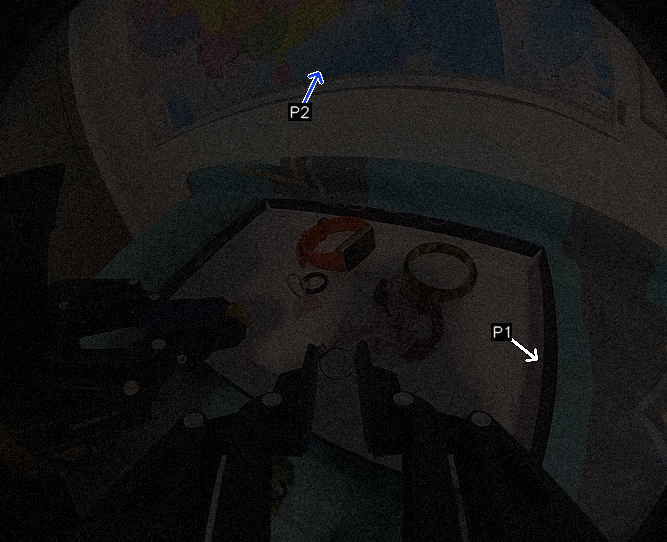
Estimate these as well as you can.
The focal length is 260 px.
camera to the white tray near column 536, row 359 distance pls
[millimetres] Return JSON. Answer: {"answer_mm": 121}
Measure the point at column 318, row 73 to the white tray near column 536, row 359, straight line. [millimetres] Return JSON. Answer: {"answer_mm": 364}
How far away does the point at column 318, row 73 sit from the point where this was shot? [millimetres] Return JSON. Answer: {"answer_mm": 234}
